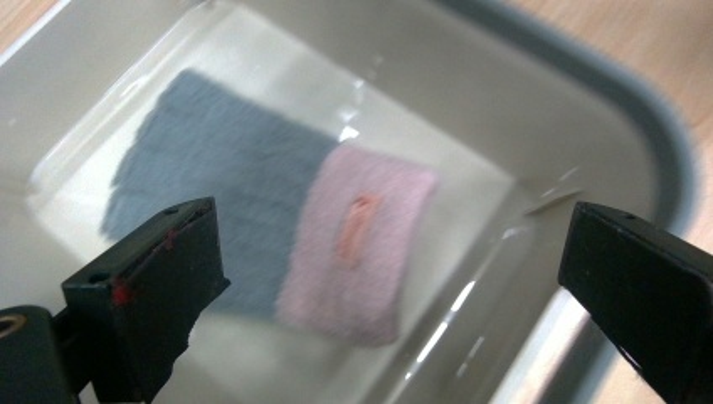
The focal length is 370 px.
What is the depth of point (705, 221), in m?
0.187
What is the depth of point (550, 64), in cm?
12.6
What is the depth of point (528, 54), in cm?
12.8
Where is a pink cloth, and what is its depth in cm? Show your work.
Location: (372, 189)
Opposite edges: (333, 335), (382, 155)
Apparent size = √((382 − 333)² + (335 − 155)²) = 187 px
Real size ≈ 9.4 cm
Distance from the camera = focal length × real size / apparent size = 370 × 9.4 / 187 = 18.6 cm
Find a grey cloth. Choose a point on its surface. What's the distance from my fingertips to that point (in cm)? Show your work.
Where the fingertips would meet: pixel (389, 223), depth ≈ 11.2 cm
Grey cloth: pixel (216, 147), depth ≈ 18.4 cm
Ahead = object depth − fingertip depth = 18.4 − 11.2 = 7.2 cm
Right of the fingertips ≈ -8.1 cm
Down from the fingertips ≈ -3.4 cm
Straight-line distance = √(ahead² + right² + down²) = √(7.2² + (-8.1)² + (-3.4)²) = 11.4 cm
